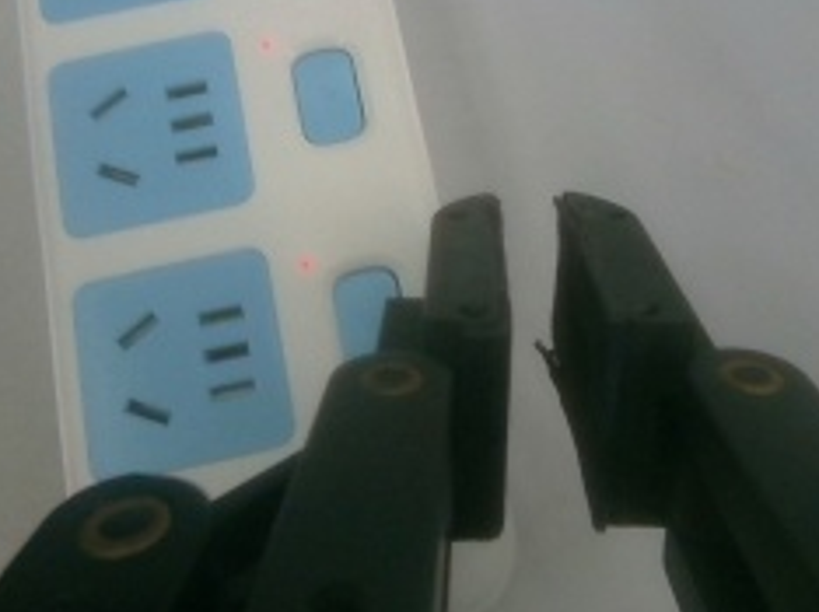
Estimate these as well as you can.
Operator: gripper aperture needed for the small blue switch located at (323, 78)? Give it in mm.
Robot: The small blue switch located at (323, 78): about 11 millimeters.
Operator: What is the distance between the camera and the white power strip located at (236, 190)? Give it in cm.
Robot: Depth: 13.6 centimeters.
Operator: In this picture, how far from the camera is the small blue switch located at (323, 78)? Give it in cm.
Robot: 14.1 centimeters or so.
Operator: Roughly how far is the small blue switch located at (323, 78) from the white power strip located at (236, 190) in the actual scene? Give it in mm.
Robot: My estimate is 26 millimeters.
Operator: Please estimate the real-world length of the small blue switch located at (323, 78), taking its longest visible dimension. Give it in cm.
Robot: 1.7 centimeters end to end.
